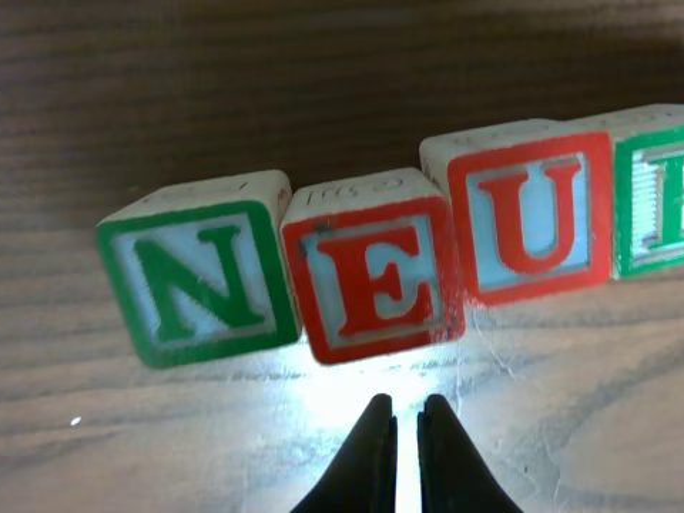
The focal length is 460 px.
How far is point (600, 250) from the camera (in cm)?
8.8
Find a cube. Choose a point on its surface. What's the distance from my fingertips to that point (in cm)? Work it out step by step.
Where the fingertips would meet: at (399, 421), depth ≈ 9.5 cm
Cube: at (190, 248), depth ≈ 7.8 cm
Ahead = object depth - fingertip depth = 7.8 - 9.5 = -1.7 cm
Right of the fingertips ≈ -3.5 cm
Down from the fingertips ≈ -3.5 cm
Distance = √(ahead² + right² + down²) = √((-1.7)² + (-3.5)² + (-3.5)²) = 5.2 cm
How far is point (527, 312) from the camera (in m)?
0.126
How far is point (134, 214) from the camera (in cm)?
7.7
